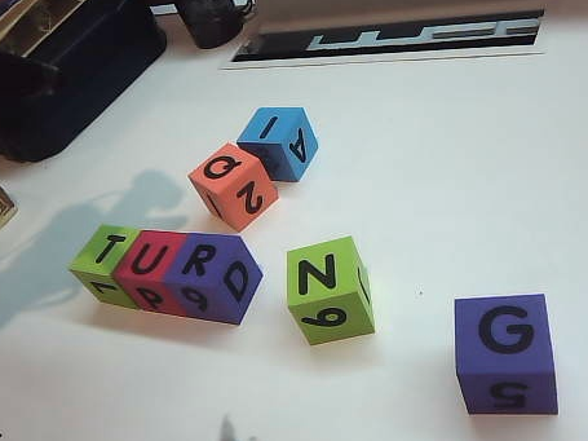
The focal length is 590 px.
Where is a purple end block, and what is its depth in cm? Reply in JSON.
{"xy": [503, 334], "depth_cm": 33.0}
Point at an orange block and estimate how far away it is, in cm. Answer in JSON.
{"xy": [233, 185], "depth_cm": 51.3}
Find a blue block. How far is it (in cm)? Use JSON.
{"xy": [277, 135], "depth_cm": 53.4}
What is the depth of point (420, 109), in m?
0.57
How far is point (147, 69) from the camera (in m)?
0.84
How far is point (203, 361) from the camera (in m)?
0.45
